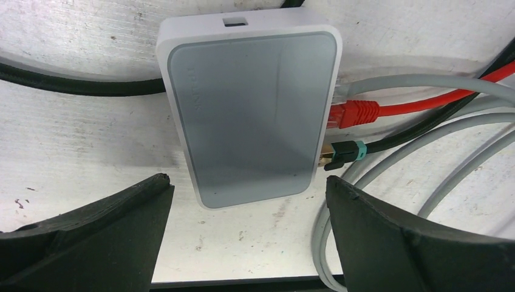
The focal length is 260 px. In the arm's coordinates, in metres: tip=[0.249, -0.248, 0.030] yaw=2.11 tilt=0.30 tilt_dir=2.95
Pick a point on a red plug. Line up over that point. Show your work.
Red plug: pixel (354, 112)
Where the gripper would land: (247, 179)
Error right in the picture ≈ 0.059 m
Error up in the picture ≈ 0.036 m
Picture right, in the arm's axes = (cos(yaw), sin(yaw)) = (cos(2.11), sin(2.11)) = (-0.513, 0.858)
Picture up, in the arm's axes = (-sin(yaw), cos(yaw)) = (-0.858, -0.513)
Move = error right * picture right + error up * picture up = 0.059 * (-0.513, 0.858) + 0.036 * (-0.858, -0.513) = (-0.061, 0.032) m
Target = tip + move = (0.249, -0.248) + (-0.061, 0.032) = (0.188, -0.216) m
Distance to move = sqrt((-0.061)^2 + 0.032^2) = 0.069 m
Lined up before the move (within 0.02 m)? 0.069 >= 0.02, so no
